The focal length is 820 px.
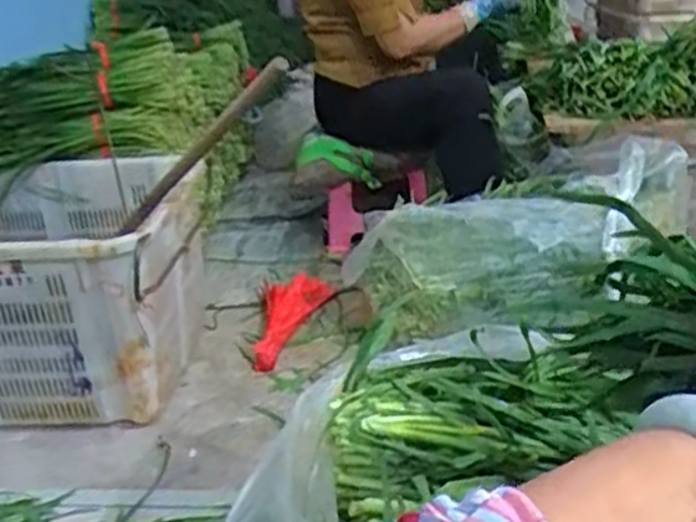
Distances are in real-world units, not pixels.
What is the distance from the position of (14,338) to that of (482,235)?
0.805 metres

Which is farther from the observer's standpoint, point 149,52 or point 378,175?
point 378,175

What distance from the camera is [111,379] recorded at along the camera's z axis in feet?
4.504

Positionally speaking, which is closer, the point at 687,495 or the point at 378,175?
the point at 687,495

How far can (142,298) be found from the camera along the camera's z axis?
1.291 m

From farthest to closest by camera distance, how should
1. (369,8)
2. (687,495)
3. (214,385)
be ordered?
(369,8)
(214,385)
(687,495)

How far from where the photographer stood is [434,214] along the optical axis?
1338mm

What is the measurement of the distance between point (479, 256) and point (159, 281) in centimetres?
50.6

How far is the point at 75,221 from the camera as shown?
6.385ft

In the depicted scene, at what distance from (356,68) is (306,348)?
600 millimetres

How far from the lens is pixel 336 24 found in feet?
5.675

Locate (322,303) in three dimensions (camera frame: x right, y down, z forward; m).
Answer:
(-0.053, 0.090, 1.717)

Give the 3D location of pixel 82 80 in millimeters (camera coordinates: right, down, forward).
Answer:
(-537, -366, 1667)

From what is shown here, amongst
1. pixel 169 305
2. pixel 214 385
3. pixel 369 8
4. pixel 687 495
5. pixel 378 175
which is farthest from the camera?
pixel 378 175

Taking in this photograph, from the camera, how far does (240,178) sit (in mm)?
2440

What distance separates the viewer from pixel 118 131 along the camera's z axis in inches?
65.87

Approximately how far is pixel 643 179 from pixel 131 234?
81.9 centimetres

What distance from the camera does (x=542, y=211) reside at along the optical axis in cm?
126.1

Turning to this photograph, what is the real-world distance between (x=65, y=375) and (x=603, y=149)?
1045 millimetres

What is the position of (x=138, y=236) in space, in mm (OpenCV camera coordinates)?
(-313, -36, 1230)

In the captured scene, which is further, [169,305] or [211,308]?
[211,308]

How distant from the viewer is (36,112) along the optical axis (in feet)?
5.762

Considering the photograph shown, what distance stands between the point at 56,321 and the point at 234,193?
1.011 metres
